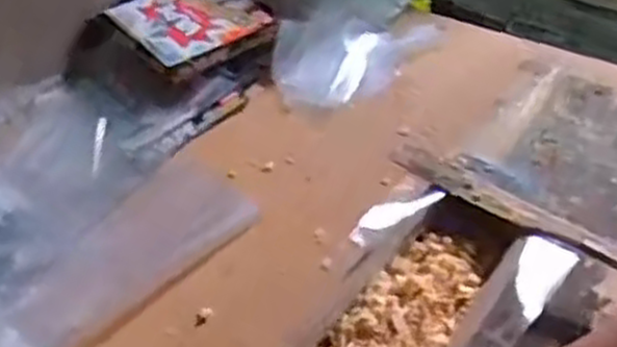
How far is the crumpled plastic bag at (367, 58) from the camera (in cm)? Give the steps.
Opposite edges: (276, 39), (441, 39)
True size: about 17.5 cm
Size in the image = 441 - 276 = 165 px
Focal length: about 820 px
Depth = focal length * true size / size in the image = 820 * 17.5 / 165 = 87.0 cm
